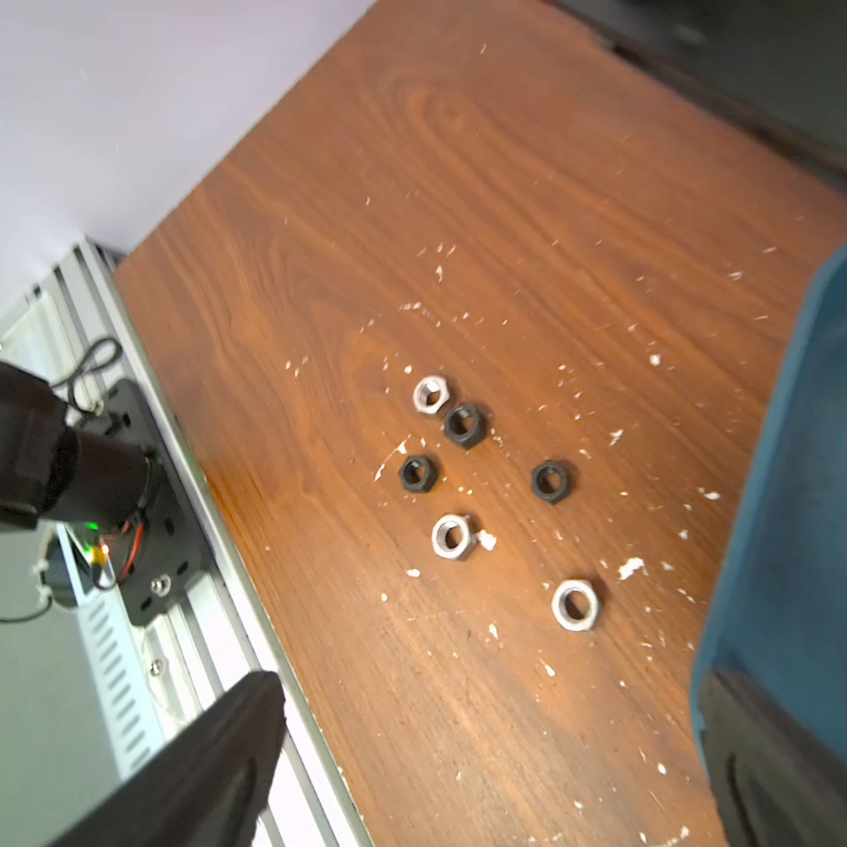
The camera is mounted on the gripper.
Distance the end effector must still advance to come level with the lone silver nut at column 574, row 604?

around 5.2 inches

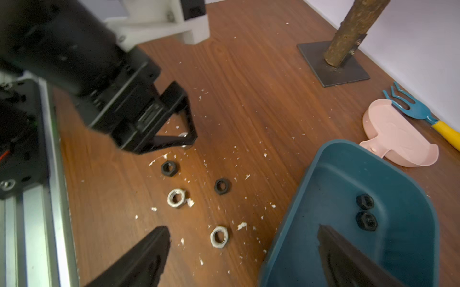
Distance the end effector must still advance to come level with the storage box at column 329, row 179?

around 6.7 inches

